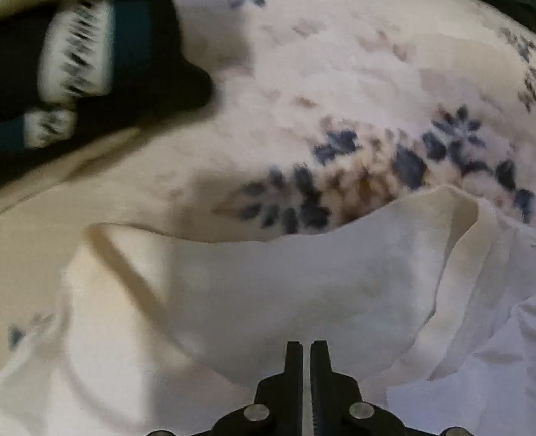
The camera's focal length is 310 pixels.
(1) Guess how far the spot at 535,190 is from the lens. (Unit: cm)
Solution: Roughly 15.9 cm from the viewpoint.
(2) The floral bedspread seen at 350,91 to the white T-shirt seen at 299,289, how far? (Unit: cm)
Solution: That's roughly 12.3 cm.
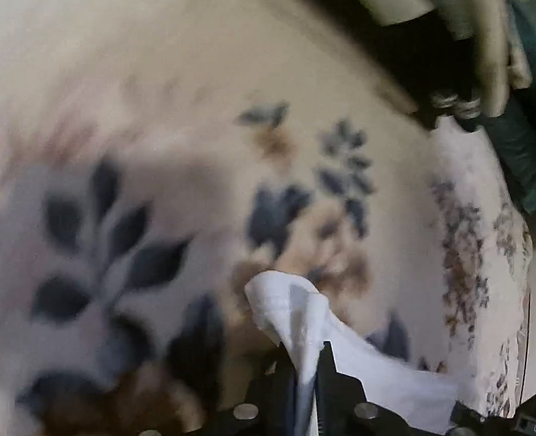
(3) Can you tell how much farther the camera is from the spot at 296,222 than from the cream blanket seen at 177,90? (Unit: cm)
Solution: About 2.9 cm.
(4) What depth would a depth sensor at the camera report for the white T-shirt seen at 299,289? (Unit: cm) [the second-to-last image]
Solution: 13.1 cm or so.
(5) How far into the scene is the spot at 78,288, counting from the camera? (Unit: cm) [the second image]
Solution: 10.2 cm.
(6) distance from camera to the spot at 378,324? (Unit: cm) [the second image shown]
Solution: 20.3 cm from the camera.
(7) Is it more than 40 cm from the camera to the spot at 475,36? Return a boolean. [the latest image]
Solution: false
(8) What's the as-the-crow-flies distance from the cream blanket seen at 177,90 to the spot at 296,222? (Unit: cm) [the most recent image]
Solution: That's roughly 9.8 cm.
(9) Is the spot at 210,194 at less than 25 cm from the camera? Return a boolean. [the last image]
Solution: true
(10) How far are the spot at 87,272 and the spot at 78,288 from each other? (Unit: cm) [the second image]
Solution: It's about 0.7 cm.
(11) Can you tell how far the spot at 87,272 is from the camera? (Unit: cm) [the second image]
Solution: Roughly 10.6 cm.
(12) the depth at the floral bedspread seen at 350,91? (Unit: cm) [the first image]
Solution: Its depth is about 17.5 cm.
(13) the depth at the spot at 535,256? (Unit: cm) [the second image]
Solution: The camera is 77.2 cm from the spot at 535,256.
